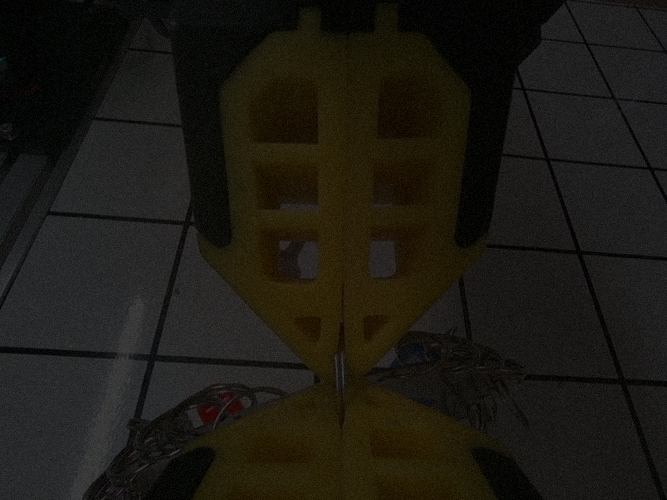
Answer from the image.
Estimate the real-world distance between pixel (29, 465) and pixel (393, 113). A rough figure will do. Approximately 26 centimeters.
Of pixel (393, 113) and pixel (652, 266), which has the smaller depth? Pixel (393, 113).
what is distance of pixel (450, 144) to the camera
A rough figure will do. Approximately 7 centimeters.
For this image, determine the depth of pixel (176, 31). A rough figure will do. Approximately 6 centimeters.
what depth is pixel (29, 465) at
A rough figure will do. Approximately 21 centimeters.
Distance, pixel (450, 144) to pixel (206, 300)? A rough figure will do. Approximately 23 centimeters.
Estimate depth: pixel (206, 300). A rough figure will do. Approximately 27 centimeters.
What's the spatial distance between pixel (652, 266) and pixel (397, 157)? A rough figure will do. Approximately 35 centimeters.
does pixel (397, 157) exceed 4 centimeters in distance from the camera Yes.
